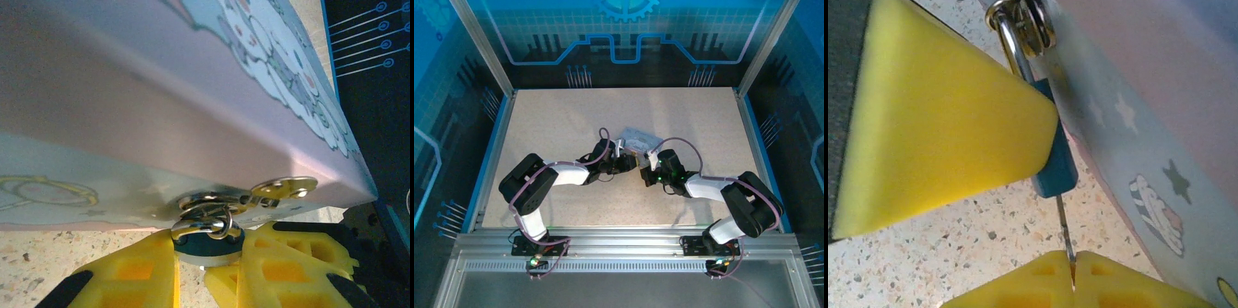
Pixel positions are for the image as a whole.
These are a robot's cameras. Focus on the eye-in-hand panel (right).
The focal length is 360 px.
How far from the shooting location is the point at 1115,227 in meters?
0.133

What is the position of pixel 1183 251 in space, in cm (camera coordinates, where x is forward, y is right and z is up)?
(6.5, 2.8, -1.8)

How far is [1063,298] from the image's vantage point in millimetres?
69

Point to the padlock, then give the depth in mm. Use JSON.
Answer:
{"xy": [1054, 166], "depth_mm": 78}

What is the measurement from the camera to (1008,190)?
15.7cm

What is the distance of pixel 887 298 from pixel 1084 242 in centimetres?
9.3

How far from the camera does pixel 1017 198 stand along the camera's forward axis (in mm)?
154

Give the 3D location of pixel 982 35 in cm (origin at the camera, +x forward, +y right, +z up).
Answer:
(19.2, -2.7, 6.3)

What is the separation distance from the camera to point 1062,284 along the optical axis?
0.074 m

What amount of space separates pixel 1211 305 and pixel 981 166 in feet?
0.164

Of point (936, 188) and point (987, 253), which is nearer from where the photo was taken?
point (936, 188)

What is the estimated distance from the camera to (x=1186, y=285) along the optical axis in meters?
0.076

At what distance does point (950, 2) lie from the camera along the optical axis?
0.212 m

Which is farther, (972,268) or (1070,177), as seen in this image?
(972,268)

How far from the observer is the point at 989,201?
16.0cm

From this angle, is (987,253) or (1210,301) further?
(987,253)

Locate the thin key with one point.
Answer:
(1064, 231)

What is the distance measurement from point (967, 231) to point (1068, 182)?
0.093 metres
